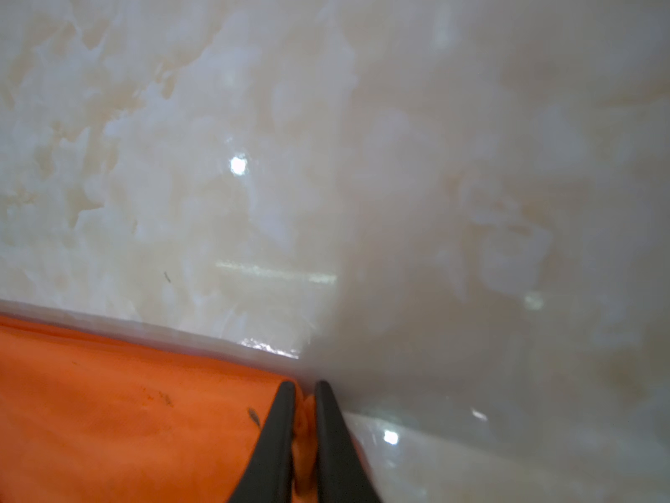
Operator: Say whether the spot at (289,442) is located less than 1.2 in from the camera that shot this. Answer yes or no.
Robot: no
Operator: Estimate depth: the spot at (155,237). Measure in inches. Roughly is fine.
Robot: Its depth is about 4 in.
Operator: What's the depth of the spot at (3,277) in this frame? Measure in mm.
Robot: The spot at (3,277) sits about 146 mm away.
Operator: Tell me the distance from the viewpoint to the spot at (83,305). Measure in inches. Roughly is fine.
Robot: 5 in from the camera.
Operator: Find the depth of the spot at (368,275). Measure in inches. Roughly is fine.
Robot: 3 in.
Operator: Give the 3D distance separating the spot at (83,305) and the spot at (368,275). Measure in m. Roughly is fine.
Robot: I get 0.14 m.
